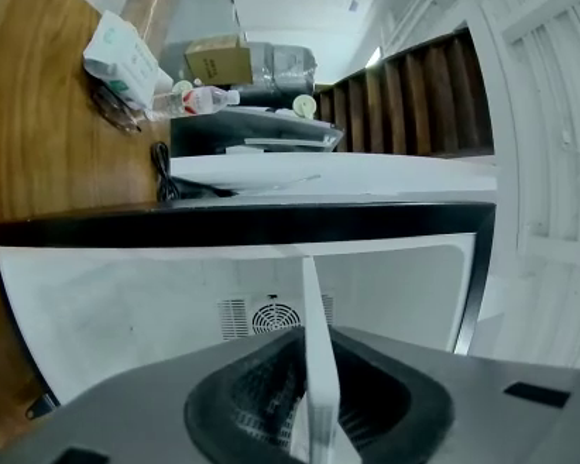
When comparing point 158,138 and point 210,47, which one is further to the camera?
point 210,47

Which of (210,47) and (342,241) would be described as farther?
(210,47)

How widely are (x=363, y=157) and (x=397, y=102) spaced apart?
1.487 metres

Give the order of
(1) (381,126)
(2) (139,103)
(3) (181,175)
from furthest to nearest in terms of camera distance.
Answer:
1. (1) (381,126)
2. (3) (181,175)
3. (2) (139,103)

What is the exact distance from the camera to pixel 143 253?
112mm

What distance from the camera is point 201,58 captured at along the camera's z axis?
1.313 metres

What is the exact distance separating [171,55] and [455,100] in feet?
7.990

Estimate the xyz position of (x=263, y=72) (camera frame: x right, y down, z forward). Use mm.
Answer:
(-279, -1527, 1755)

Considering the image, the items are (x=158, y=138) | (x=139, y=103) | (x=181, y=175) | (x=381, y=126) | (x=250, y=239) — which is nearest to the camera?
(x=250, y=239)

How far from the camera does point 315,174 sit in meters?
1.351

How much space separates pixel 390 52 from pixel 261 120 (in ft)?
9.686

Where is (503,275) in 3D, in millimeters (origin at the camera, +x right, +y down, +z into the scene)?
(1566, 338, 1134)

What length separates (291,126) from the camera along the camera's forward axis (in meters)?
1.056

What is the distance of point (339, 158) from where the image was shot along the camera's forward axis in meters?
1.167

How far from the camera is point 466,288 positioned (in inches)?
4.94

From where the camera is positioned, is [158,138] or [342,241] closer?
[342,241]

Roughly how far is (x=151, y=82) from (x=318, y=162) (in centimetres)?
95.5

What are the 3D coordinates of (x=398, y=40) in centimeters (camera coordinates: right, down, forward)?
(146.5, -268.9, 211.9)

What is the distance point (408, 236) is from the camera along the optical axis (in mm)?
117

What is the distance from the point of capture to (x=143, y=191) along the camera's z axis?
44.1 cm

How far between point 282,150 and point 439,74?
6.211 ft

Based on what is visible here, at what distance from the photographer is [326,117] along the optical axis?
282.6 cm

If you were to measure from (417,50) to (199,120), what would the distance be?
230.2 cm
